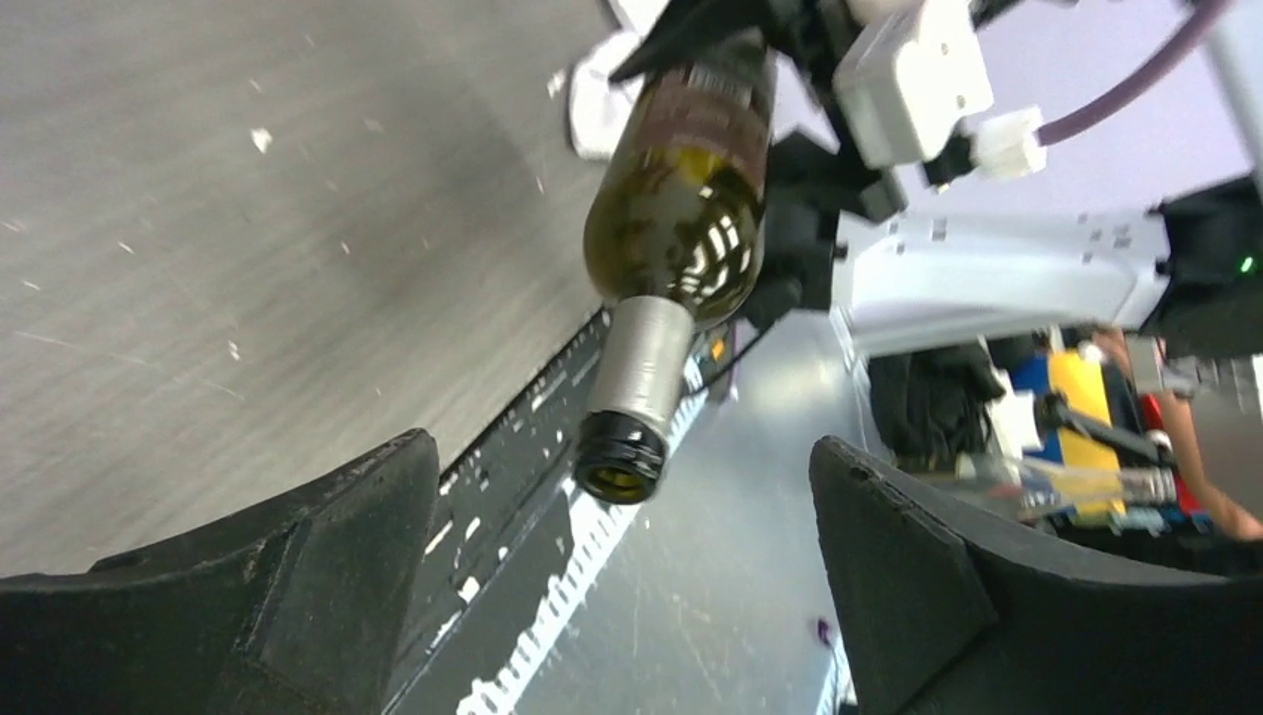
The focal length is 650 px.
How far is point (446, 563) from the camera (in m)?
0.357
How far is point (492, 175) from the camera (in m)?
0.419
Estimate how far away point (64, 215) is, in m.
0.251
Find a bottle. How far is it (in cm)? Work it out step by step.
Pixel: (672, 231)
Endpoints: (585, 260), (757, 272)
Size in pixels = sqrt((757 - 585)^2 + (272 - 260)^2) = 172 px
True size: about 6.8 cm
Depth = focal length * true size / size in pixels = 650 * 6.8 / 172 = 25.7 cm
